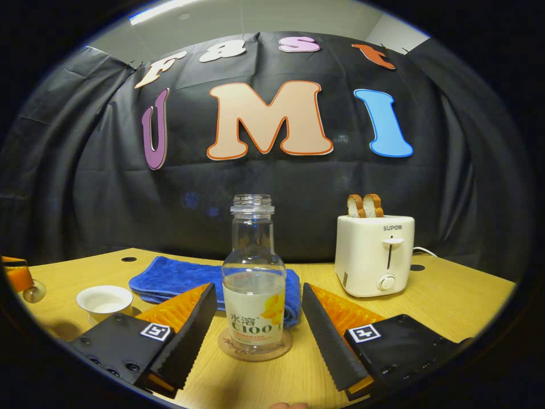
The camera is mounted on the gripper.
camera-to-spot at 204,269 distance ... 0.36m
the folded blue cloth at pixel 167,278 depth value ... 0.28m
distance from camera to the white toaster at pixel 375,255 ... 0.24m
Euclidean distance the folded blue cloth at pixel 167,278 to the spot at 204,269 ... 0.10m
